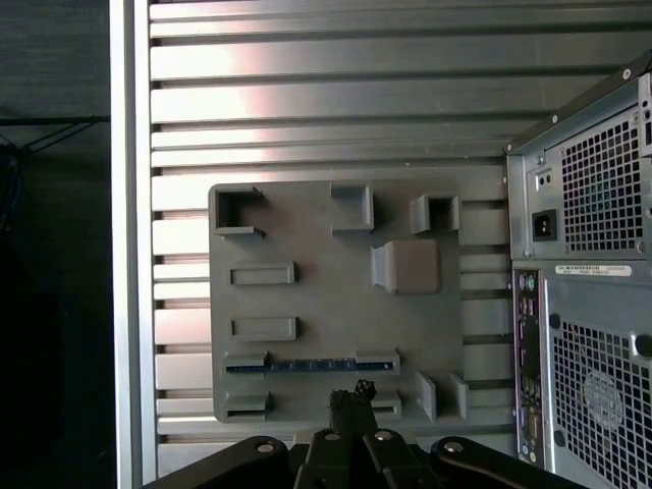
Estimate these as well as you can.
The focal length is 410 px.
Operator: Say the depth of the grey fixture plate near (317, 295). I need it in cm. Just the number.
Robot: 35.0
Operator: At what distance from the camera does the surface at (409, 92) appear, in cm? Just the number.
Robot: 36.1
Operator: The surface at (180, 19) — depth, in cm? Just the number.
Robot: 36.8
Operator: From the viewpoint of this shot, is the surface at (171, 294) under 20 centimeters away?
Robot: No.
